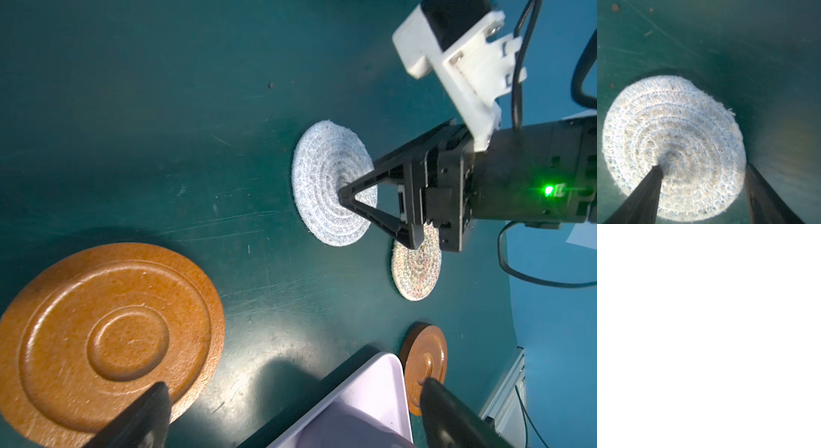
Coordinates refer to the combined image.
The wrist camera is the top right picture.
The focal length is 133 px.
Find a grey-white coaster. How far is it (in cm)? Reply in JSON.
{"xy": [673, 134], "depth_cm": 8.9}
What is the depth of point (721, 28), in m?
0.08
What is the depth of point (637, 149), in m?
0.10
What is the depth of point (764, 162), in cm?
9.3
